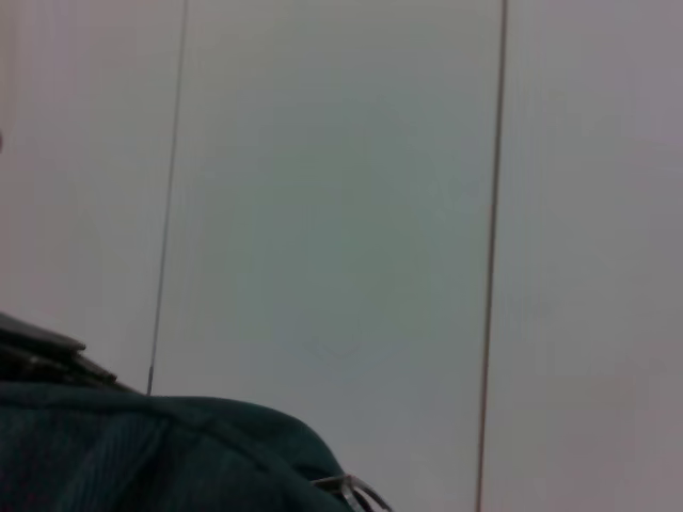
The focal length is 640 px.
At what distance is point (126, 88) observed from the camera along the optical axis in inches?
29.80

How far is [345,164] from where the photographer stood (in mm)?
583

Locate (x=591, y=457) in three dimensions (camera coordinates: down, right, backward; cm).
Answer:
(13.7, 16.8, -45.1)

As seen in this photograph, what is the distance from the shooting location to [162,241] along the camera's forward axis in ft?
2.294

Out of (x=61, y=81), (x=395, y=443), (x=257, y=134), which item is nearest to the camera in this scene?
(x=395, y=443)

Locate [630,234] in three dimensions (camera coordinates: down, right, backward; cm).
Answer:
(-1.7, 19.5, -45.2)

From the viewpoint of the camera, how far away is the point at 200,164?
2.233ft

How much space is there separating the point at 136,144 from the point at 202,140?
0.104m

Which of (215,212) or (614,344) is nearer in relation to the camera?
(614,344)

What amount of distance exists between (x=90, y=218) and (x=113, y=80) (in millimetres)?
165

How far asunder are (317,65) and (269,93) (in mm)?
60

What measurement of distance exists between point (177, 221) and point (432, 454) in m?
0.363

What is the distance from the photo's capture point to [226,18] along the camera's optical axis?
678 mm

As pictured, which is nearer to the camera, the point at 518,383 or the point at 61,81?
the point at 518,383

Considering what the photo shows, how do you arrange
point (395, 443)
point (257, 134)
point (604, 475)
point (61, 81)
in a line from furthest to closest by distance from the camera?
point (61, 81) > point (257, 134) > point (395, 443) > point (604, 475)

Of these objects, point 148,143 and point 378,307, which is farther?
point 148,143

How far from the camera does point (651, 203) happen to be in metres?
0.446

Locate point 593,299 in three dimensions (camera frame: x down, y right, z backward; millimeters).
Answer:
(29, 173, -460)

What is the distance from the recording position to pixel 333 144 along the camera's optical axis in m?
0.592

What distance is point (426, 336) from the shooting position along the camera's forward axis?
1.720ft

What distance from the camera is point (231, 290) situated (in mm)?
640

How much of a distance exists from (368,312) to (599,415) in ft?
0.648

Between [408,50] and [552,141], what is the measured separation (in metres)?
0.155
